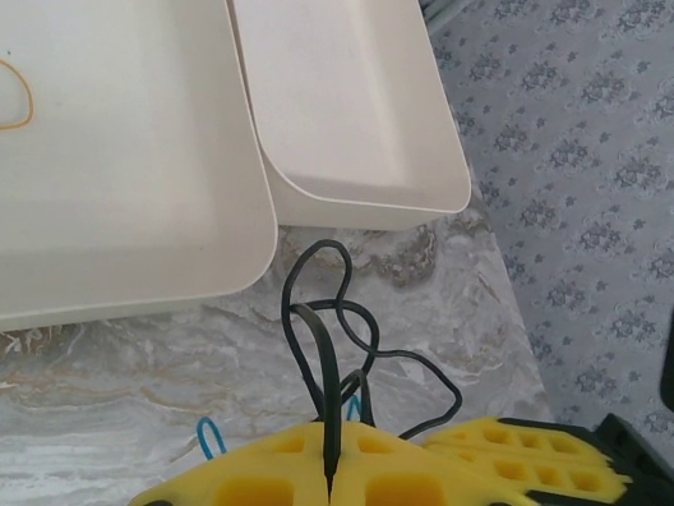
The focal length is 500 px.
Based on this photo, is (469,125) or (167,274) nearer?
(167,274)

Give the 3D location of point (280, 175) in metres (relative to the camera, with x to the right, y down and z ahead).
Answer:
(-0.040, -0.053, 0.348)

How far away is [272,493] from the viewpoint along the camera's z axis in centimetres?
7.1

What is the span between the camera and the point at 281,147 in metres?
0.46

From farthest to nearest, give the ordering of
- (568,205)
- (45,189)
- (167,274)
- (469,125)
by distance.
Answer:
(469,125) → (568,205) → (167,274) → (45,189)

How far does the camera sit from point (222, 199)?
371 millimetres

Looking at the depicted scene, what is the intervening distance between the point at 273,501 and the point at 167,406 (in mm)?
280

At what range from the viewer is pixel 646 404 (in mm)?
606

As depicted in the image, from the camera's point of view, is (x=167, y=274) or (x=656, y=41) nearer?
(x=167, y=274)

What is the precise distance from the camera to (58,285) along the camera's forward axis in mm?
299

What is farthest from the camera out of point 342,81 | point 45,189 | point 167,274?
point 342,81

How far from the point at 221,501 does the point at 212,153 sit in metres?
0.34

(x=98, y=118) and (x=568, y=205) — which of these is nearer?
(x=98, y=118)

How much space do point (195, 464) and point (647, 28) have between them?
26.08 inches

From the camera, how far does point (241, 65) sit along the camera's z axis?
14.10 inches

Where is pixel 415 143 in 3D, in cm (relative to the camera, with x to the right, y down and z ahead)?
(8.6, -12.0, 55.7)

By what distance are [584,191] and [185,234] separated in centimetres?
51.9

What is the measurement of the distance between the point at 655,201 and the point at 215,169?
1.682 feet

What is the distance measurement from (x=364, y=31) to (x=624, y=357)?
1.673 feet

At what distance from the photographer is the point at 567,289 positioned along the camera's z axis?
67.0 centimetres

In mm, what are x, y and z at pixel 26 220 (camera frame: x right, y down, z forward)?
(-192, -20, 301)

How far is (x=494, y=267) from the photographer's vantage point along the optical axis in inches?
25.12

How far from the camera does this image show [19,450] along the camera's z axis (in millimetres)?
264
